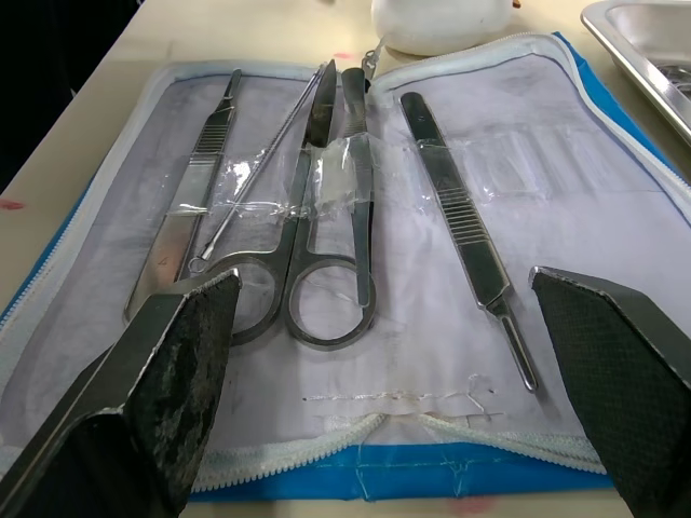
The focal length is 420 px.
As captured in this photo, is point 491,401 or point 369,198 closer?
point 491,401

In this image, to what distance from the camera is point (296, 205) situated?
114mm

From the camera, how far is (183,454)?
6.6 centimetres

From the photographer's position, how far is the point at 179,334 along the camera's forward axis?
0.221 feet

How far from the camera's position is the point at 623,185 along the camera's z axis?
0.11m

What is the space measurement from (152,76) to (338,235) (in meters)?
0.11

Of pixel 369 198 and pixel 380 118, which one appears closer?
pixel 369 198

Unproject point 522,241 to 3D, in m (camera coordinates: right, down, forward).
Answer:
(0.044, -0.003, 0.105)

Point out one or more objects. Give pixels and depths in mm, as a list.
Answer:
- instruments [298,240]: 106 mm

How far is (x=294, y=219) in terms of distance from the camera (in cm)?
11.1

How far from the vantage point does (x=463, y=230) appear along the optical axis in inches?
4.20

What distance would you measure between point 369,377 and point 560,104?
0.369ft

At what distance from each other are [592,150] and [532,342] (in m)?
0.07

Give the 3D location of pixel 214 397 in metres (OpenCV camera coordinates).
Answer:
(-0.023, 0.026, 0.075)

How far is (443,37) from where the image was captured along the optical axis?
180 mm

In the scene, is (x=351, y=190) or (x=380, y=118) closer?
(x=351, y=190)

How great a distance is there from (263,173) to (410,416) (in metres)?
0.08

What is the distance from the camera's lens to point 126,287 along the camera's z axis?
9.8cm
